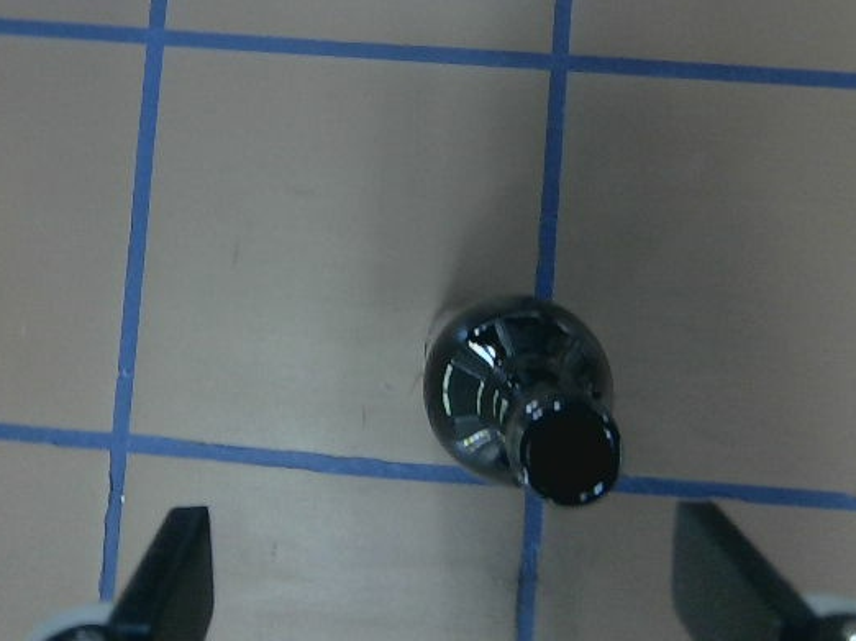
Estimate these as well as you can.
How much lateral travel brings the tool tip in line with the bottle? Around 0.041 m to the right.
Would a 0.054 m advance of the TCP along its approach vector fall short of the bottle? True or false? True
